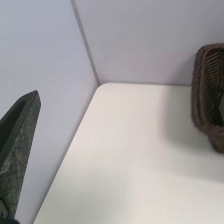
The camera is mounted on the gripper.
(1) i need the depth for pixel 163,96
In centimetres, please.
Solution: 51.6 cm
(2) i need the depth for pixel 127,115
In centimetres, please.
Solution: 50.2 cm
(3) i need the depth for pixel 168,59
In centimetres, please.
Solution: 49.5 cm
(4) i need the depth for pixel 146,199
In centimetres, please.
Solution: 38.3 cm
